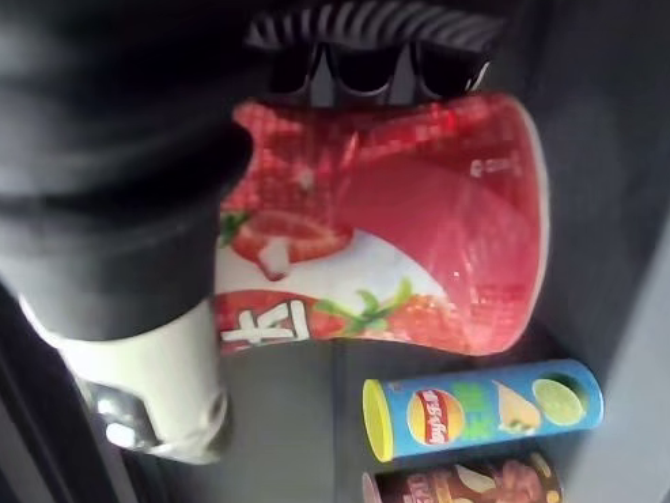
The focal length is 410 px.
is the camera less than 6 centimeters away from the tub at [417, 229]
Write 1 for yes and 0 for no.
0
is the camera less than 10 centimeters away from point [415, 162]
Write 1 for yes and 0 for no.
1
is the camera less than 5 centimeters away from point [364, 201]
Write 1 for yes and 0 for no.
0
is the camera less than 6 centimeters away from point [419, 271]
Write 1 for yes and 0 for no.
0
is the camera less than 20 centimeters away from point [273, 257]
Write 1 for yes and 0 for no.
1
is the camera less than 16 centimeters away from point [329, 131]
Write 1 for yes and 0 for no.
1
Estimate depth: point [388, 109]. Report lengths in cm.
Roughly 8.9 centimeters
